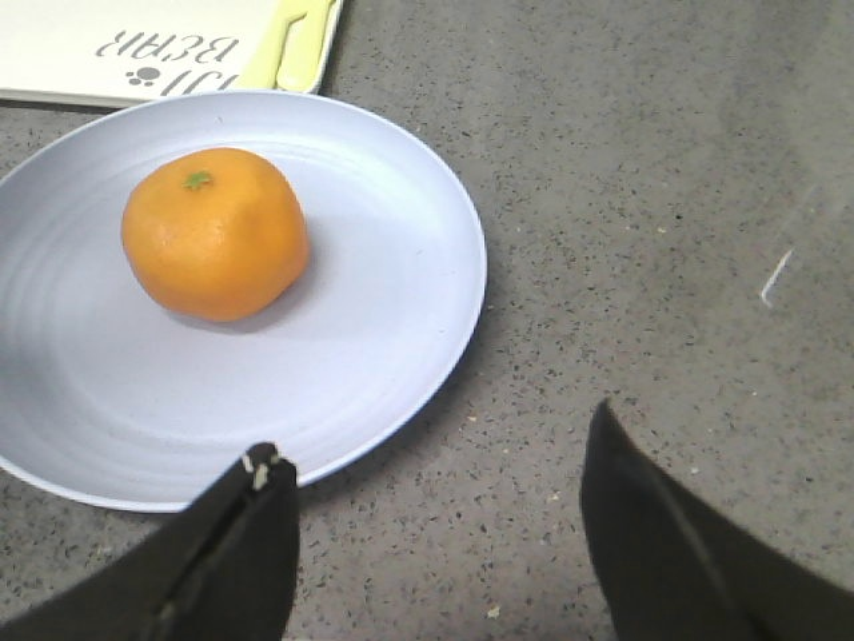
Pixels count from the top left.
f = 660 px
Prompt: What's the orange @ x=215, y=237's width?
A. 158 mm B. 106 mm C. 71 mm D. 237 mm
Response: C. 71 mm

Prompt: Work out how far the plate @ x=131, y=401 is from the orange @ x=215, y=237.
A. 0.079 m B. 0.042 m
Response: A. 0.079 m

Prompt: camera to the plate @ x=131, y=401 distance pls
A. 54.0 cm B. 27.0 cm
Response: B. 27.0 cm

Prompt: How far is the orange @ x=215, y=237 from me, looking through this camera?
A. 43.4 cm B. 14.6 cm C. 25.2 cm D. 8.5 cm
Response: C. 25.2 cm

